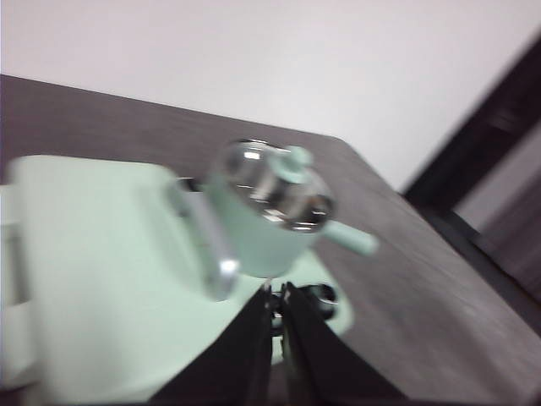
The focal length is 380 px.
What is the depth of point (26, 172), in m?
0.354
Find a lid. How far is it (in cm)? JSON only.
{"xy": [273, 178], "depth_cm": 44.6}
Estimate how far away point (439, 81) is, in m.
1.163
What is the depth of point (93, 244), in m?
0.329
